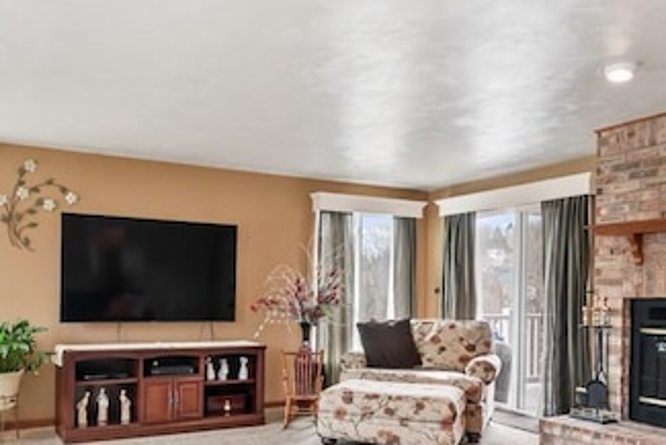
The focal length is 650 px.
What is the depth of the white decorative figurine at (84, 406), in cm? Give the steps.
Endpoints: (83, 391), (81, 428)
True span ≈ 28.7 cm
Span in pixels = sqrt((83 - 81)^2 + (428 - 391)^2) = 37 px
Distance from the camera = focal length * true span / span in pixels = 650 * 28.7 / 37 = 504.2 cm
